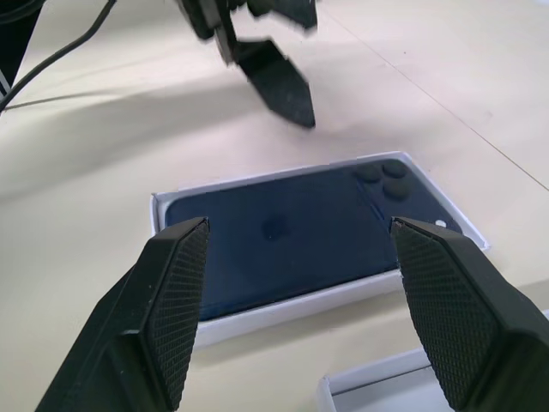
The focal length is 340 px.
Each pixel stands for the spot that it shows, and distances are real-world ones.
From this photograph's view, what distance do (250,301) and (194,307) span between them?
0.075 meters

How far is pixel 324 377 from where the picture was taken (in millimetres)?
135

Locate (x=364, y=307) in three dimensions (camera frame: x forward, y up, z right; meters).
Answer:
(0.159, -0.048, 0.044)

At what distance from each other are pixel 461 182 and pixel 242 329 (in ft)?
0.552

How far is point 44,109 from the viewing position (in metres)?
0.290

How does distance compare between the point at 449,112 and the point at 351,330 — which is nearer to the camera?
the point at 351,330

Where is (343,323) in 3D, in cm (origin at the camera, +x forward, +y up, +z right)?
(15.5, -5.4, 3.4)

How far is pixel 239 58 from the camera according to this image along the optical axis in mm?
209

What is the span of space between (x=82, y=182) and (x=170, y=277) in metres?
0.190

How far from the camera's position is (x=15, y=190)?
0.717 ft

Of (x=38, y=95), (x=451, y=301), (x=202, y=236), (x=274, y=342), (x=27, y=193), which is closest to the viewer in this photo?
(x=451, y=301)

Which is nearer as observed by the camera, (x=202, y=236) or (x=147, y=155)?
(x=202, y=236)

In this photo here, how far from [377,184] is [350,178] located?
17mm

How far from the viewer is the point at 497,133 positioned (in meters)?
0.261

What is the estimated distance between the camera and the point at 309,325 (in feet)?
0.504

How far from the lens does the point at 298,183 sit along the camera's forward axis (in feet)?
0.697

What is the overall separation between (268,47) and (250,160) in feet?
0.241

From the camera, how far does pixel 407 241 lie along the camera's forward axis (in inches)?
3.68

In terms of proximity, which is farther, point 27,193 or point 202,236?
point 27,193

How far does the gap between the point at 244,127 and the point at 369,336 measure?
0.178m

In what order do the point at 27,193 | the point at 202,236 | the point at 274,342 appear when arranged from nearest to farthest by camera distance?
1. the point at 202,236
2. the point at 274,342
3. the point at 27,193

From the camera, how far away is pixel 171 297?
0.224ft

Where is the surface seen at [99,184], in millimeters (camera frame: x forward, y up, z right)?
(222, 14, -113)
